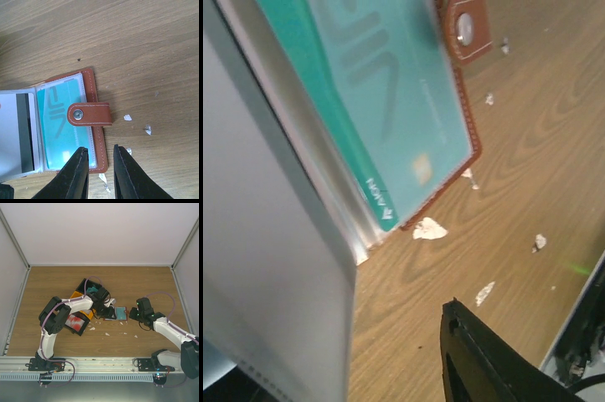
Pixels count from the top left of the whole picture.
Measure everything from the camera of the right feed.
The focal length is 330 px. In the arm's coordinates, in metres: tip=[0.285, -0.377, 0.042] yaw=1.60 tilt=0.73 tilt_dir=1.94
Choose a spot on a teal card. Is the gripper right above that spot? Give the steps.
Teal card: at (389, 109)
Going straight down, the gripper lands at: (336, 292)
Gap right in the picture: about 0.019 m
Gap up in the picture: about 0.061 m
Picture right, in the arm's axes = (cos(yaw), sin(yaw)) = (cos(1.60), sin(1.60)) = (-0.029, 1.000)
Picture up, in the arm's axes = (-sin(yaw), cos(yaw)) = (-1.000, -0.029)
Move = gap right * picture right + gap up * picture up = 0.019 * (-0.029, 1.000) + 0.061 * (-1.000, -0.029) = (-0.062, 0.017) m
Target = tip + move = (0.285, -0.377) + (-0.062, 0.017) = (0.223, -0.360) m
Length of the move = sqrt((-0.062)^2 + 0.017^2) = 0.064 m
Lined up (within 0.02 m)? 0.064 >= 0.02, so no
